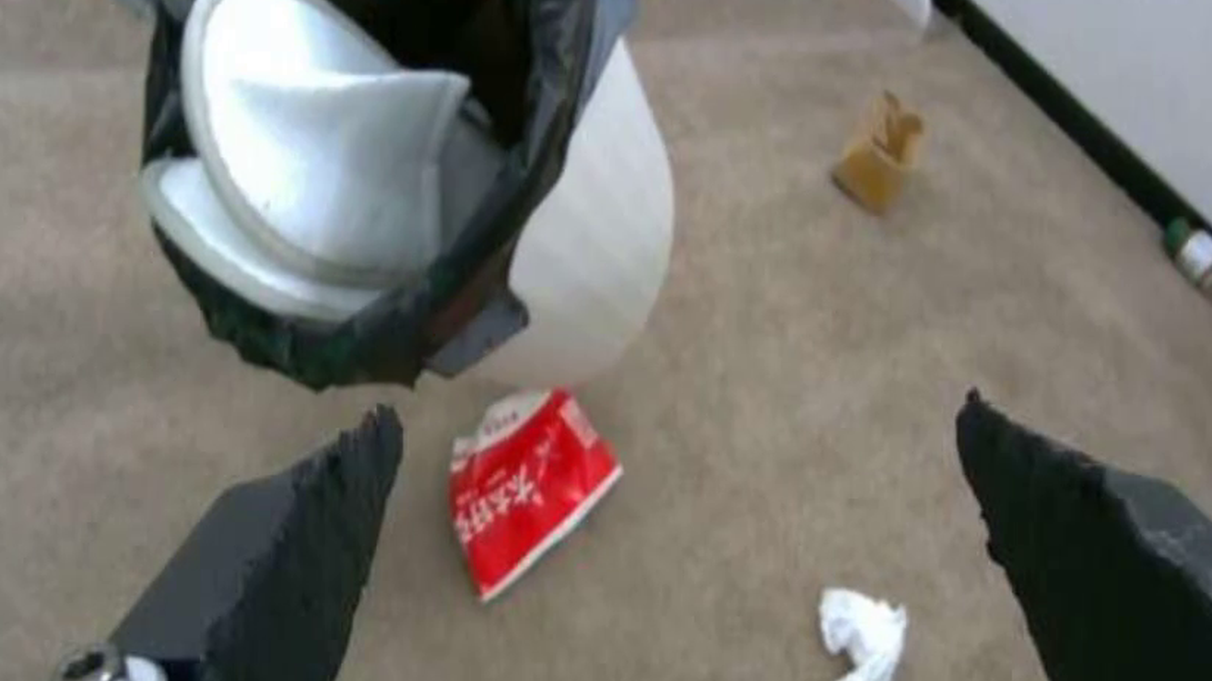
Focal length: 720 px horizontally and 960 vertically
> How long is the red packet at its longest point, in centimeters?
15 centimetres.
